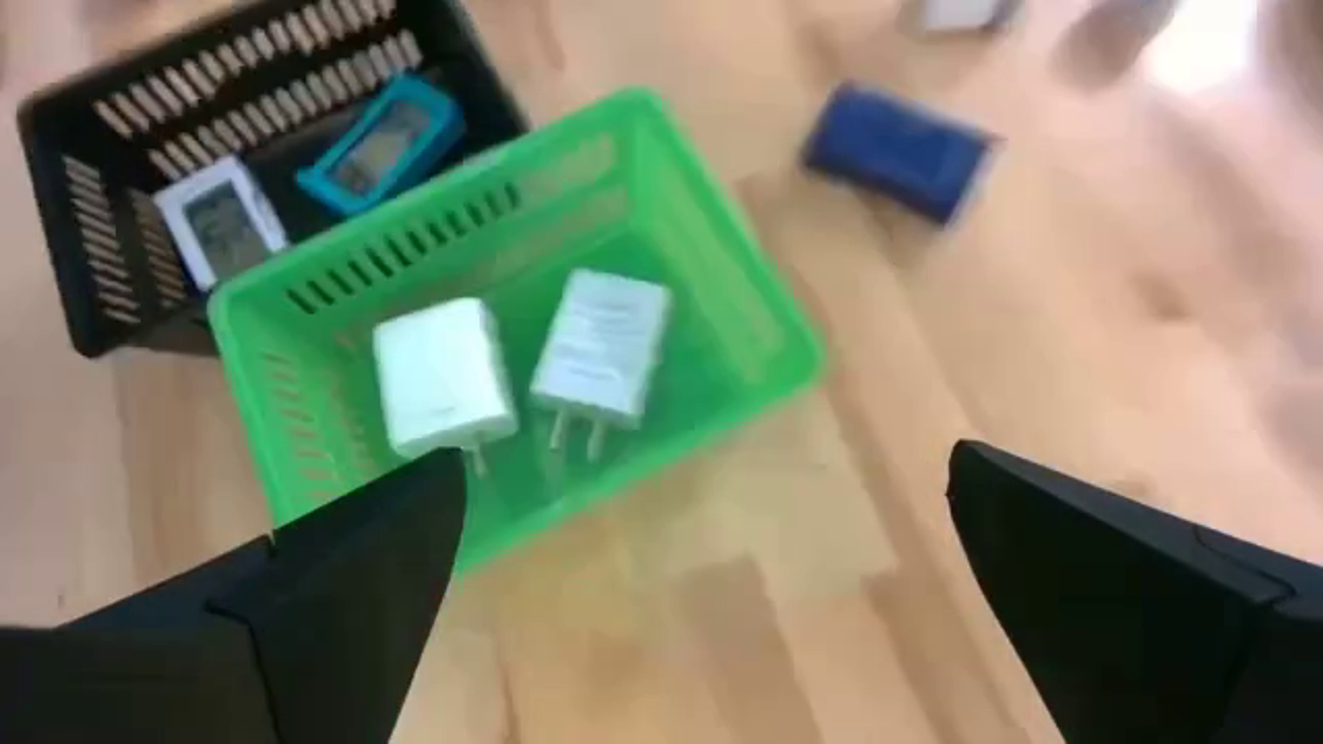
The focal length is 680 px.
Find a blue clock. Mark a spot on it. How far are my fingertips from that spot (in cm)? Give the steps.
Where the fingertips would meet: at (723, 483), depth: about 10.9 cm
Blue clock: at (406, 133), depth: about 26.7 cm
Ahead = object depth - fingertip depth = 26.7 - 10.9 = 15.8 cm
Right of the fingertips: about -11.0 cm
Down from the fingertips: about -11.2 cm
Distance = sqrt(ahead^2 + right^2 + down^2) = sqrt(15.8^2 + (-11.0)^2 + (-11.2)^2) = 22.3 cm
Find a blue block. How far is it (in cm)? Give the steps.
Pixel: (883, 145)
Opposite edges: (821, 118), (971, 183)
Size in pixels = sqrt((971 - 821)^2 + (183 - 118)^2) = 163 px
Actual size: about 5.9 cm
Depth = focal length * actual size / size in pixels = 680 * 5.9 / 163 = 24.6 cm
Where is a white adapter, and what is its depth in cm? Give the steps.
Pixel: (447, 406)
Opposite edges: (383, 406), (508, 378)
Size in pixels = sqrt((508 - 383)^2 + (406 - 378)^2) = 128 px
Actual size: about 4.0 cm
Depth = focal length * actual size / size in pixels = 680 * 4.0 / 128 = 21.2 cm
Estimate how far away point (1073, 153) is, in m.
0.26
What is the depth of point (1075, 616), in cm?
8.0
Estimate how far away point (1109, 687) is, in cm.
7.5
